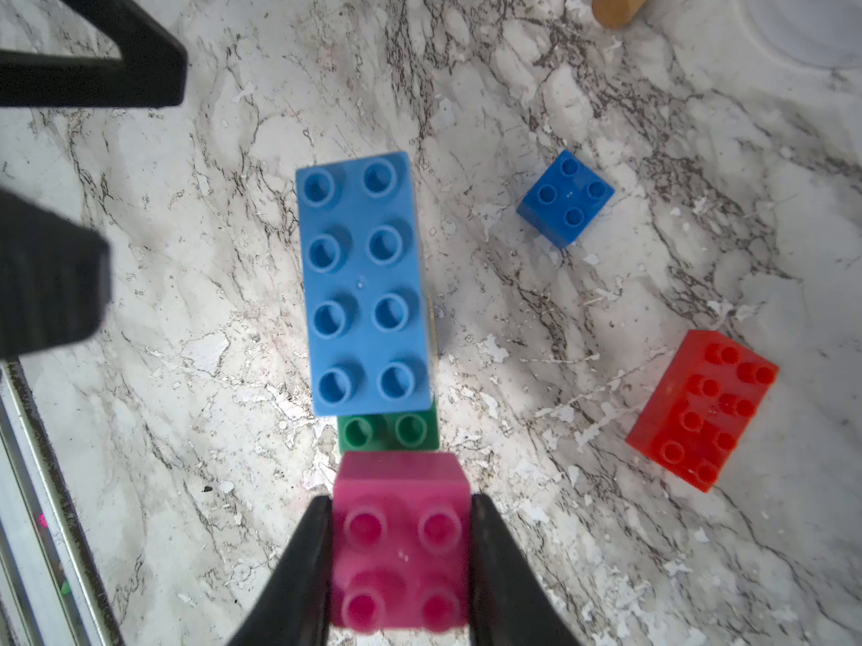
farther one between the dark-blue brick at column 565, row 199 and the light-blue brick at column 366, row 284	The dark-blue brick.
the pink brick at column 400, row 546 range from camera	8.1 cm.
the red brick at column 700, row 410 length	6.2 cm.
